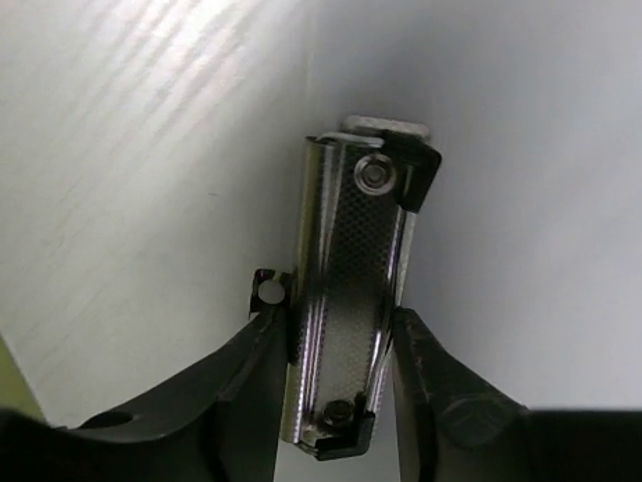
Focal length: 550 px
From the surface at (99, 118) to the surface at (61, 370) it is 7.3 centimetres.
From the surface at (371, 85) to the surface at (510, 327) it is 7.8 centimetres.
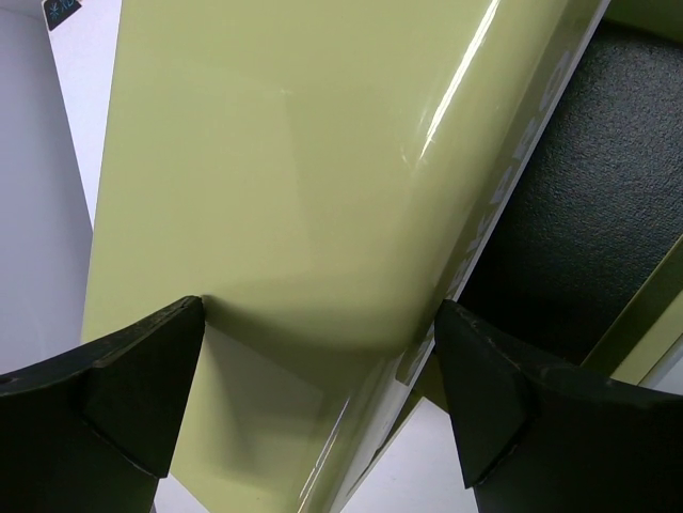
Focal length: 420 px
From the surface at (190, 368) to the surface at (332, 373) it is 4.6 centimetres.
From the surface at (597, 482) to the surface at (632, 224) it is 23.3 centimetres.
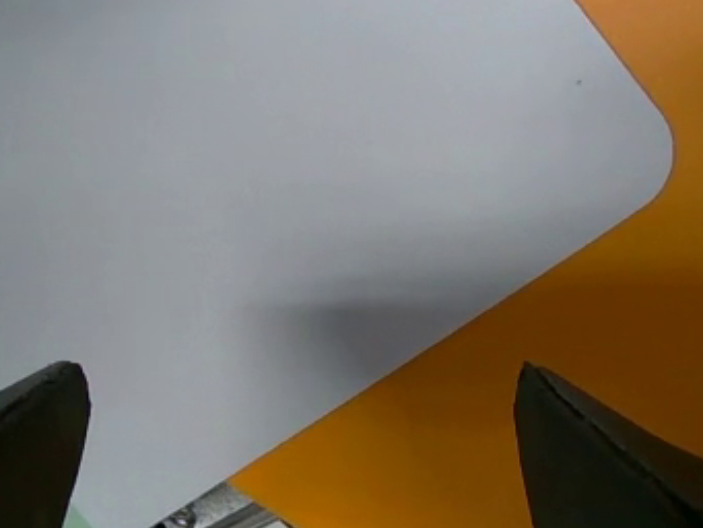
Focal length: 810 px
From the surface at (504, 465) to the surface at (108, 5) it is 15.2 centimetres.
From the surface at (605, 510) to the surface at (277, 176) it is 12.3 centimetres.
